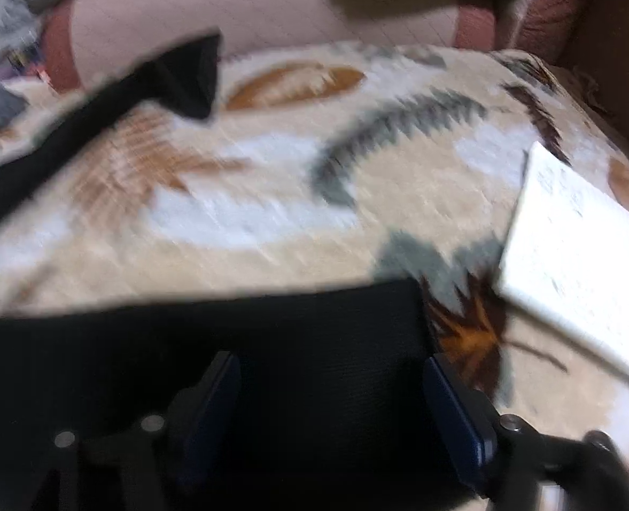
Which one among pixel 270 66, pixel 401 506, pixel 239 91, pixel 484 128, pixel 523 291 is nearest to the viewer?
pixel 401 506

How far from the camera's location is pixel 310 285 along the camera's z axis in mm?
164

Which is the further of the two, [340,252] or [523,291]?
[340,252]

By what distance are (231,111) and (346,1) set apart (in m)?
0.295

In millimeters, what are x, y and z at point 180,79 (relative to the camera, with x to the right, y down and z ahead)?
(-123, -162, 253)

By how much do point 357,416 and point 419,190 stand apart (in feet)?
0.482

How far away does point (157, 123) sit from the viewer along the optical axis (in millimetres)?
256

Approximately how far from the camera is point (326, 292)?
0.147 meters

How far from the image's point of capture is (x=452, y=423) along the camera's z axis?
0.081m

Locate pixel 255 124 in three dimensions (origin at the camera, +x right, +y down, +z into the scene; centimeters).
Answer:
(-4.9, -10.7, 25.0)

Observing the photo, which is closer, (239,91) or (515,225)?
(515,225)

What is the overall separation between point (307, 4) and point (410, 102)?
26.5cm

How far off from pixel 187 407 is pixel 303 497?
60 mm

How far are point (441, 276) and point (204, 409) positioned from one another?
135 mm

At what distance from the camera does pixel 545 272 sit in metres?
0.160

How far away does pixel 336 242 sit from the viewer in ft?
0.591

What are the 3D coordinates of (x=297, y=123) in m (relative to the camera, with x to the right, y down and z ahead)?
(-0.014, -0.107, 0.252)

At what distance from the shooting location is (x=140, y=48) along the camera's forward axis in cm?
38.1

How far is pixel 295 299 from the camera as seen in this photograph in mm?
145

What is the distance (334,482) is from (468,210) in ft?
0.570

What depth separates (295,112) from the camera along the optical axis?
0.263 metres

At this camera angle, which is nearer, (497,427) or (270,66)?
(497,427)

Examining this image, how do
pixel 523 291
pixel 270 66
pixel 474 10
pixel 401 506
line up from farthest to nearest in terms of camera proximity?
pixel 474 10
pixel 270 66
pixel 523 291
pixel 401 506
